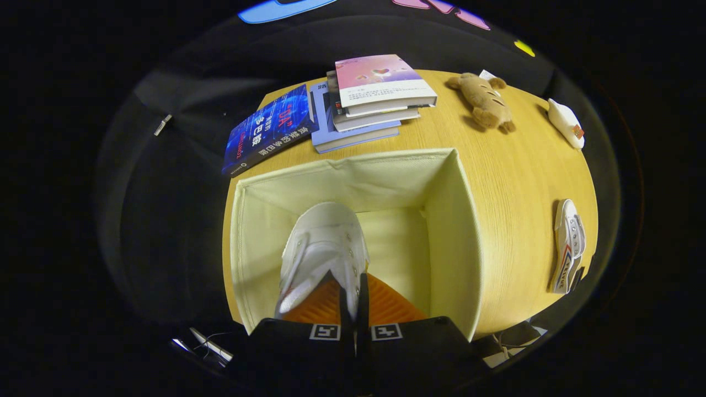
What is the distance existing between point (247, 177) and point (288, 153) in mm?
115

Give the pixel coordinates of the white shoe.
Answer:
[322,250]

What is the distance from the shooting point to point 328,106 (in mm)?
316

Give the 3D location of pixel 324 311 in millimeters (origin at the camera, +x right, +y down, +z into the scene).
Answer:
(-19, 68, 84)

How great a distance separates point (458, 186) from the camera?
12.8 centimetres

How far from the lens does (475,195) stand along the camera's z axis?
0.881 ft

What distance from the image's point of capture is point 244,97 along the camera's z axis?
0.465 m

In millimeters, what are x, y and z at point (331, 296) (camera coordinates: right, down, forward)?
(-17, 66, 101)

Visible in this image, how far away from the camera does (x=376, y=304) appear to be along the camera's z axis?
92 mm

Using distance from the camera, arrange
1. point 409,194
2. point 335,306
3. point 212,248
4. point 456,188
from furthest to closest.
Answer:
point 212,248 > point 409,194 > point 456,188 > point 335,306

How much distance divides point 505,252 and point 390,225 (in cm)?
22.2

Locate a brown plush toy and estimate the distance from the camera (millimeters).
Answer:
(485,102), 244 millimeters

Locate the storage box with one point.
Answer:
[448,231]

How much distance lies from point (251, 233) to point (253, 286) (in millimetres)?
62

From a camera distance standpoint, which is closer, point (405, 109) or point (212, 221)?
point (405, 109)

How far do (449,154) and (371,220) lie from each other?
178mm

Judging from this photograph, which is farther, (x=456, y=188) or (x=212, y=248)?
(x=212, y=248)

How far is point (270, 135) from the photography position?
29.7 cm

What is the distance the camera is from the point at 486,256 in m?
0.239

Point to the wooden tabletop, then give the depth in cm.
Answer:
(513, 182), 25.5 cm

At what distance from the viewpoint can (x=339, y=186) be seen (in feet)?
0.593
